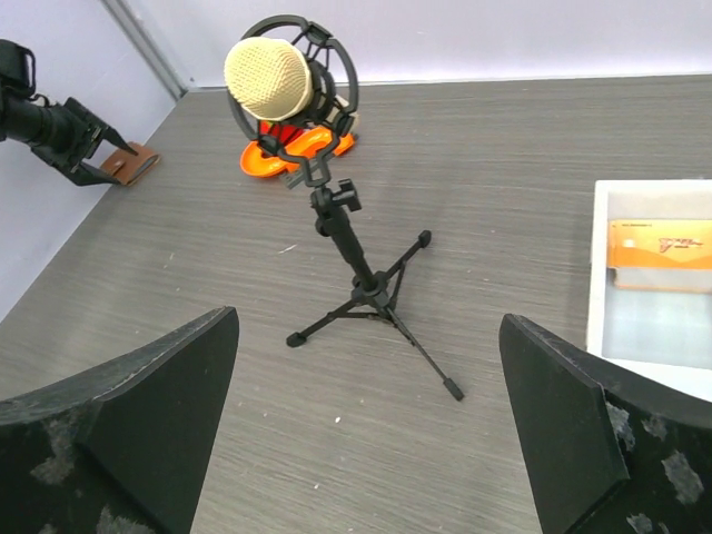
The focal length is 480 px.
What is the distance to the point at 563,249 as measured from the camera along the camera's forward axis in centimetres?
48.9

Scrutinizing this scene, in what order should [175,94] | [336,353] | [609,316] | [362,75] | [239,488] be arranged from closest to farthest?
[609,316] → [239,488] → [336,353] → [362,75] → [175,94]

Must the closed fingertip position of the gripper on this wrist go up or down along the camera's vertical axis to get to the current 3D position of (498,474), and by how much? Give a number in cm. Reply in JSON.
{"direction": "down", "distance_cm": 15.4}

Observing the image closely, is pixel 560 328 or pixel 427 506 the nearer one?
pixel 427 506

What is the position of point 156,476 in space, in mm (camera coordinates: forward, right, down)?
(98, -40, 42)

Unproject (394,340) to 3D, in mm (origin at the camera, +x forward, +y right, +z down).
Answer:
(493, 40, 76)

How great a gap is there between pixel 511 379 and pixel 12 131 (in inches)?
28.65

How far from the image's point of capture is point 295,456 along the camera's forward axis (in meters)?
0.457

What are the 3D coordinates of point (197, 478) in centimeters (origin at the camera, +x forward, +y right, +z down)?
(12.1, -3.9, 5.3)

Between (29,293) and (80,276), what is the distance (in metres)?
0.094

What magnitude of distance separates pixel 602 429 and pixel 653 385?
1.5 cm

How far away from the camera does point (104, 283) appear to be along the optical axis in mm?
703

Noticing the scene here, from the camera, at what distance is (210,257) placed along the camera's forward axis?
2.163 feet

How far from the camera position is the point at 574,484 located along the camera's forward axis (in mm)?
93

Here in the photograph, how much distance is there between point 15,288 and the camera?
81.0cm

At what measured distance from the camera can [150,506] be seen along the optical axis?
96mm

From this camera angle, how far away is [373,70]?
2.538ft

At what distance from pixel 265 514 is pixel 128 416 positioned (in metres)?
0.403

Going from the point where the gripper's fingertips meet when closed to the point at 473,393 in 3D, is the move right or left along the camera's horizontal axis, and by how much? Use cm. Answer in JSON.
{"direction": "right", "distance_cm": 10.5}

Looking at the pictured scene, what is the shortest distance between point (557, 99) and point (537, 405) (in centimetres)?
60.4

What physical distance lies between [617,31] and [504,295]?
0.376 metres

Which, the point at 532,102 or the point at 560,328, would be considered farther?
the point at 532,102

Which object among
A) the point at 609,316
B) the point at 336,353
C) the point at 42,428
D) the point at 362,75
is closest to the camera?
the point at 42,428

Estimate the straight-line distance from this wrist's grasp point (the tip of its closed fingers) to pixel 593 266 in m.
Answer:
0.302

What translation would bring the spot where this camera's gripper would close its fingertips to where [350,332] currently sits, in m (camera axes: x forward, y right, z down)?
(0.367, -0.007, 0.052)

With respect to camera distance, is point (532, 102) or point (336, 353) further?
point (532, 102)

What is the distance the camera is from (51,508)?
6.8 centimetres
